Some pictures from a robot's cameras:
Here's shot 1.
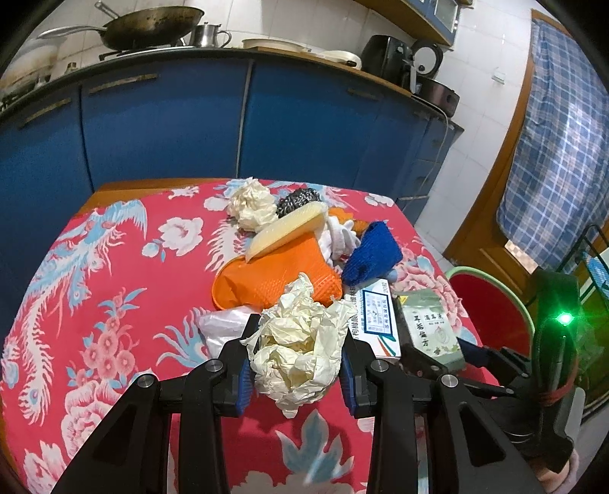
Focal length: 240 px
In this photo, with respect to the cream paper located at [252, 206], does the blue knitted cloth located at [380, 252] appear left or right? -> right
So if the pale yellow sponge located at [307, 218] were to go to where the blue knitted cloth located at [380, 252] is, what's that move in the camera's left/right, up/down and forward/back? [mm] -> 63 millimeters to the right, 30 millimeters down, 8 millimeters back
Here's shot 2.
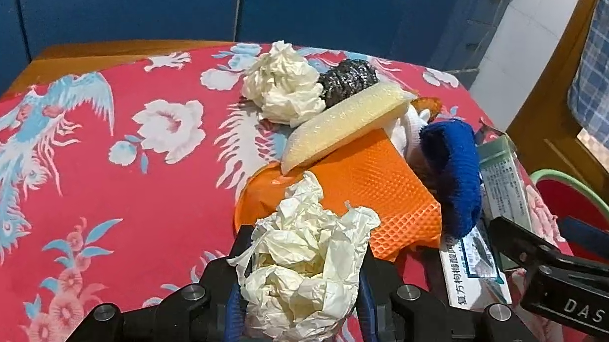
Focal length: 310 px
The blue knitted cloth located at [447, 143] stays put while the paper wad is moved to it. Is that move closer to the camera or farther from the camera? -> farther
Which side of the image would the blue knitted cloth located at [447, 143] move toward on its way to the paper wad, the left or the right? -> left
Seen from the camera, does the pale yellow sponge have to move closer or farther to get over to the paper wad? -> closer
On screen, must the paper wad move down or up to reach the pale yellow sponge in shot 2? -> up
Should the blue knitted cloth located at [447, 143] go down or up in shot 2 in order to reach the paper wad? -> down
